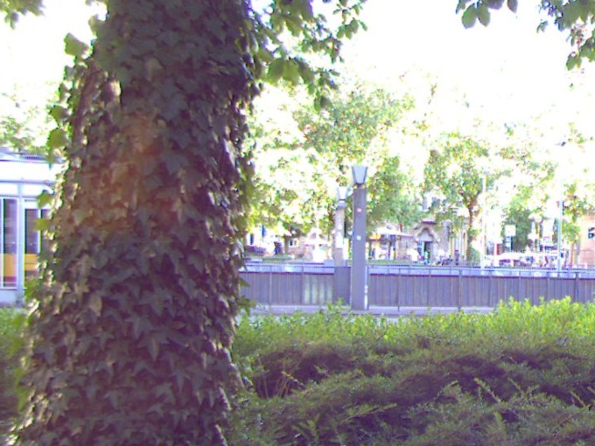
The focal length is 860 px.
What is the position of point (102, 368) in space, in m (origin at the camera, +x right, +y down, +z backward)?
(-0.73, 0.55, -3.58)

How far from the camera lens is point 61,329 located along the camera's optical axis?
3589mm

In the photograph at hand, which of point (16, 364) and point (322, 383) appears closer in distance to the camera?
point (16, 364)

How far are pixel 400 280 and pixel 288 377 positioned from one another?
1413 cm

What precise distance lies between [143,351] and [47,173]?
82 centimetres

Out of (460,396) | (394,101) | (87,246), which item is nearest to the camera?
(87,246)

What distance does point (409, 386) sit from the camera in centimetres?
498

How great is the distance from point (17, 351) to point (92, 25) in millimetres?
1247

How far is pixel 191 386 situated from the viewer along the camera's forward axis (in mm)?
3720

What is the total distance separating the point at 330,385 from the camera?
477 centimetres

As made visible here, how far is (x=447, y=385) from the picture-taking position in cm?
444

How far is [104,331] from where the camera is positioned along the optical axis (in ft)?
11.7

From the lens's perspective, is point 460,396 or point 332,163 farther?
point 332,163

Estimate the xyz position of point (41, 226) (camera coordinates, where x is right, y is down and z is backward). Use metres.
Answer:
(-0.97, 0.02, -3.72)

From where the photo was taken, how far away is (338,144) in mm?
38476

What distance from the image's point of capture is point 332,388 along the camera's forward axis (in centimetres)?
488

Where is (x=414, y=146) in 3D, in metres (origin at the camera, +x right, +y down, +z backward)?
(5.00, -3.18, -37.05)

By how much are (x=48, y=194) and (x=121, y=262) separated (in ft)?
1.39

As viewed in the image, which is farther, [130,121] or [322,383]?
[322,383]

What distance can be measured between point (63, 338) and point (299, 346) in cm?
264

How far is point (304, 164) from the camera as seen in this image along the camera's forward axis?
3677 centimetres

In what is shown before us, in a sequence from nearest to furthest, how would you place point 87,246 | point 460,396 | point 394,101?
point 87,246
point 460,396
point 394,101

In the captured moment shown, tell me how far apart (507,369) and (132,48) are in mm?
2812
